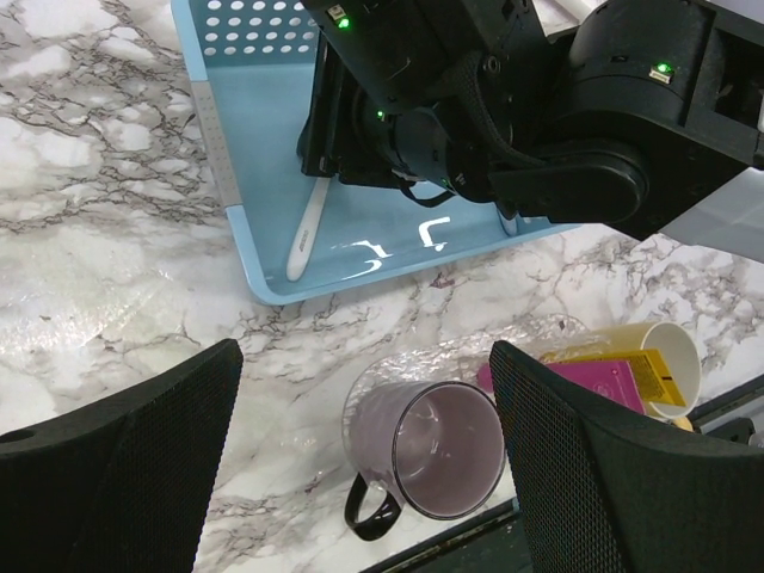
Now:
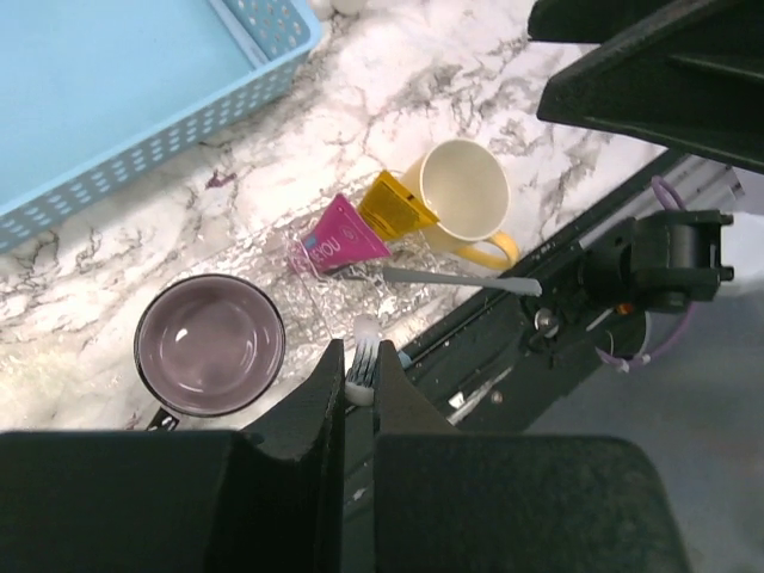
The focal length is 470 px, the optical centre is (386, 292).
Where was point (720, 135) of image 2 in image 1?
moved
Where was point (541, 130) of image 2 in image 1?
[689, 316]
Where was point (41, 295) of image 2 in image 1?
[278, 340]
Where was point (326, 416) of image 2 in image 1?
on the gripper
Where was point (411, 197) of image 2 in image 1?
[667, 378]
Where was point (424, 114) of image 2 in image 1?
[605, 273]
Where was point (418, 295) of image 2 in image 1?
hidden
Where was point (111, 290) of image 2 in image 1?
[332, 354]
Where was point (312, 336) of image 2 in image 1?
hidden
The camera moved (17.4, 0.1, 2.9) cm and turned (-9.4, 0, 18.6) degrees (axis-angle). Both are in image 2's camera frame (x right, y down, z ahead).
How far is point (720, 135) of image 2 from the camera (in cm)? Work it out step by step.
In image 1: it moved, so can't triangulate
Depth by eye ≈ 14.1 cm
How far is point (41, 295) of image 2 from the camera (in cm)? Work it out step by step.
In image 1: (278, 340)
Lens distortion: small
Without the rotation = (278, 340) rotated by (9.4, 0, -18.6) degrees = (287, 296)
Parallax in x = 287 − 41 = 246 px
Pixels from centre = 287 − 386 = -99 px
Depth = (focal length × move right − pixels from centre × move ahead) / parallax = (470 × 17.4 − (-99) × 2.9) / 246 = (8178 − (-287.1)) / 246 = 8465.1 / 246 = 34.4 cm
